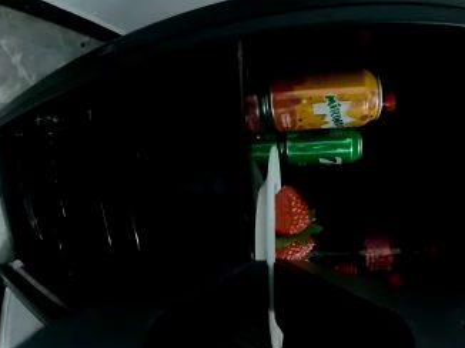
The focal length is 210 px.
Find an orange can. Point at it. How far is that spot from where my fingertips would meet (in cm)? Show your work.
Where the fingertips would meet: pixel (279, 248), depth ≈ 11.0 cm
Orange can: pixel (330, 99), depth ≈ 20.0 cm
Forward = object depth - fingertip depth = 20.0 - 11.0 = 9.0 cm
Right of the fingertips ≈ 5.5 cm
Down from the fingertips ≈ -10.2 cm
Straight-line distance = sqrt(forward^2 + right^2 + down^2) = sqrt(9.0^2 + 5.5^2 + (-10.2)^2) = 14.7 cm
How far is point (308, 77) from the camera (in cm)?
20.5
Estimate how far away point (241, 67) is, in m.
0.16
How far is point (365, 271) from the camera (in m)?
0.26
